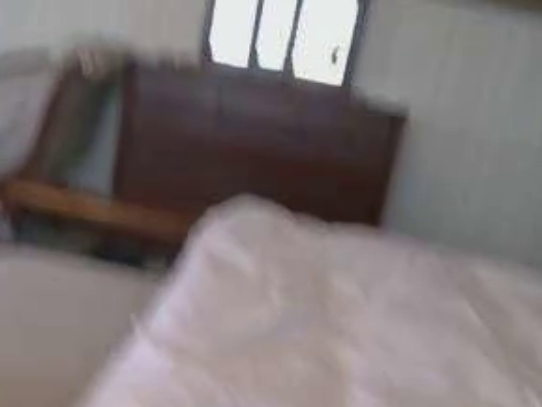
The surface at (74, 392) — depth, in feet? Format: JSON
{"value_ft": 3.3}
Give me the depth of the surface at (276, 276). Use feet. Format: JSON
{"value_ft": 3.8}
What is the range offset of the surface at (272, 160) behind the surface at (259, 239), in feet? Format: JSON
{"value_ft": 5.8}
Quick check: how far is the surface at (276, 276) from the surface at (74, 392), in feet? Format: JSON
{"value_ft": 1.2}
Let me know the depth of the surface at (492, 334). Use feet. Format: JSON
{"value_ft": 3.5}
